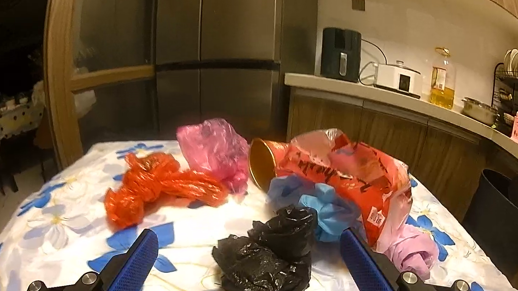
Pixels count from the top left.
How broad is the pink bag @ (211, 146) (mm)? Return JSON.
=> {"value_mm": 109}
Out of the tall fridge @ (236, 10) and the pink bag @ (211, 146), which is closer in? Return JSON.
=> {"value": "pink bag"}
